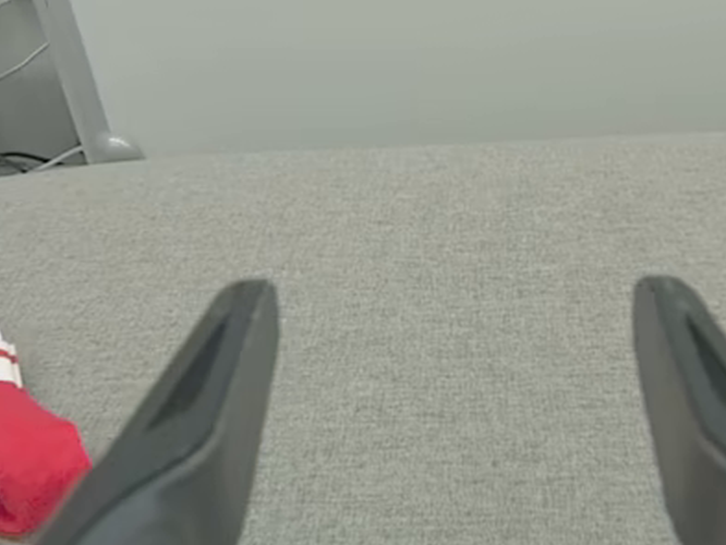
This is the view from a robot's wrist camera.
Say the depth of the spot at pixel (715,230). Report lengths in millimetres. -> 366 millimetres
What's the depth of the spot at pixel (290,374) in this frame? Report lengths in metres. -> 0.33 metres
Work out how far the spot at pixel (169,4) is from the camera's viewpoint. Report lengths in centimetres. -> 69 centimetres
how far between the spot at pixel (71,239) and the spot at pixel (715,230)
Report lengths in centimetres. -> 29 centimetres
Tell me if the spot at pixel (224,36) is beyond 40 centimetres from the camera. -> yep
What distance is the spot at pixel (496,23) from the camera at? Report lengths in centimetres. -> 66 centimetres
